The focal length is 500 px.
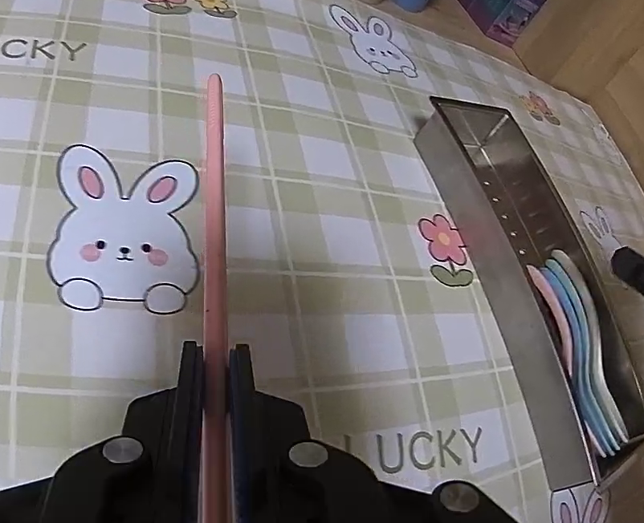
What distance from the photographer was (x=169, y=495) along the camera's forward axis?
0.221 feet

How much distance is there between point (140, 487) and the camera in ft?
0.22

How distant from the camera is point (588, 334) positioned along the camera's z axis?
12.06 inches

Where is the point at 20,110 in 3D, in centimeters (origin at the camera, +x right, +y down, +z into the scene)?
(-16.1, -8.3, 22.3)

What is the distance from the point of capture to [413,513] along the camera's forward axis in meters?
0.07

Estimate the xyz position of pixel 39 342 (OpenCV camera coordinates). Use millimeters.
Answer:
(-113, 35, 176)

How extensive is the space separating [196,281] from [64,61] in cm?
16.6

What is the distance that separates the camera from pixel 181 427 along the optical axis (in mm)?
82

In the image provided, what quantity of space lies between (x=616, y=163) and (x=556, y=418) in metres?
0.51

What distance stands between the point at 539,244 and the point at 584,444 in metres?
0.17

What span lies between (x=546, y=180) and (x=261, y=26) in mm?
255

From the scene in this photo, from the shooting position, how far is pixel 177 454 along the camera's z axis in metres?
0.07

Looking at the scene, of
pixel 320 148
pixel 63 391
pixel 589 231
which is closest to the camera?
pixel 63 391

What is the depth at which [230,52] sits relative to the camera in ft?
1.07

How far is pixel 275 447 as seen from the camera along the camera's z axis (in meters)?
0.08

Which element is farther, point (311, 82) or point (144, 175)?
point (311, 82)

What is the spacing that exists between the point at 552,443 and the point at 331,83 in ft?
0.97

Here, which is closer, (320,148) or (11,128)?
(11,128)

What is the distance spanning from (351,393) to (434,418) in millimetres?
53

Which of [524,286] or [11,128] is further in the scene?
[524,286]

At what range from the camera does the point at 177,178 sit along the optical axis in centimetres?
24.9

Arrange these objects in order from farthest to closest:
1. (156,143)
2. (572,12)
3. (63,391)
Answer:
(572,12), (156,143), (63,391)

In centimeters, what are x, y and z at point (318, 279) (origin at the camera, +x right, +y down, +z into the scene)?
(-0.2, 0.9, 25.9)
